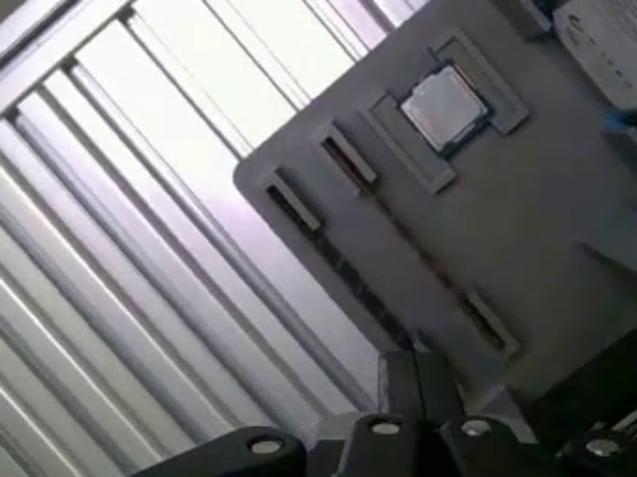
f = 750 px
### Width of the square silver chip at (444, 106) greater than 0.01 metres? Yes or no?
Yes.

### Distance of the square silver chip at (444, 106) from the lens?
0.361 metres.

